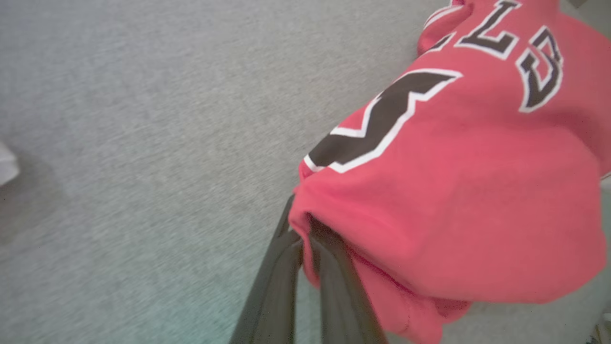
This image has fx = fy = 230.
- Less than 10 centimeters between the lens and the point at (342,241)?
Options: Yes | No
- Yes
